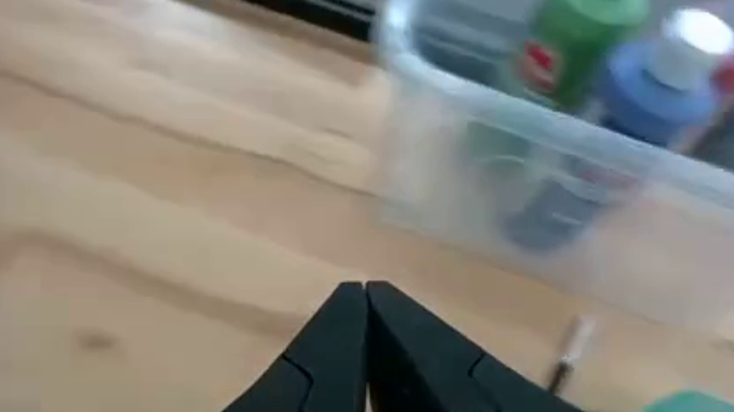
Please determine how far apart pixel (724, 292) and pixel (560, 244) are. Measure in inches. 3.4 in
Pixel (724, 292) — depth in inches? 12.6 in
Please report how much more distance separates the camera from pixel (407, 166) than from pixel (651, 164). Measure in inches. 3.0 in
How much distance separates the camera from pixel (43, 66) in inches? 15.1 in
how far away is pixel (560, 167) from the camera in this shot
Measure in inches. 10.4 in
